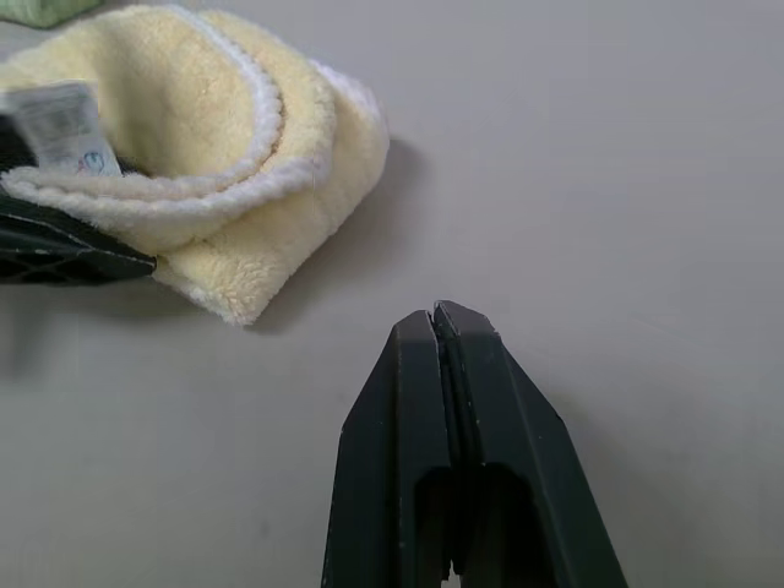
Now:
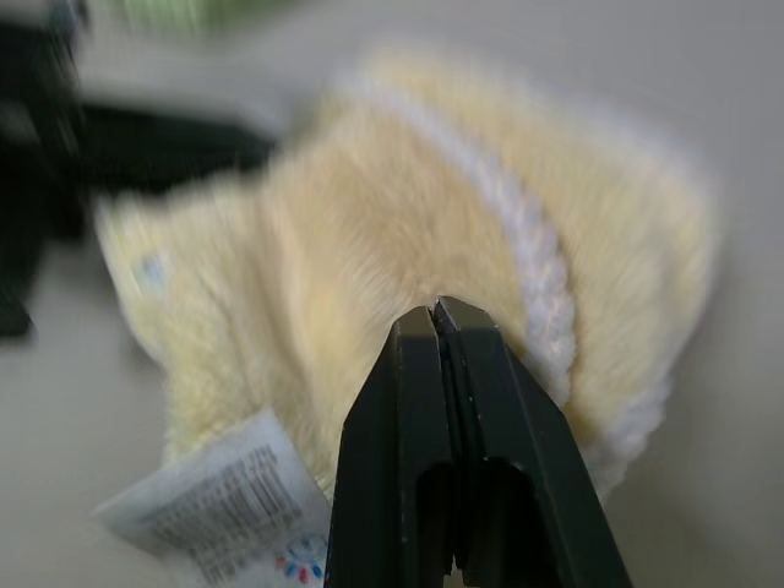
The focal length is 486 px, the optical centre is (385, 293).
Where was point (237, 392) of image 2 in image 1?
hidden
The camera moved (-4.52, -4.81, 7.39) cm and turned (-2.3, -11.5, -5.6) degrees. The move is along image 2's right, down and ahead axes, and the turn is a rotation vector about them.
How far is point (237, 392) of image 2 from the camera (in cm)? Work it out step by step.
Same point in image 1: hidden, so can't triangulate
Estimated depth ≈ 10.8 cm
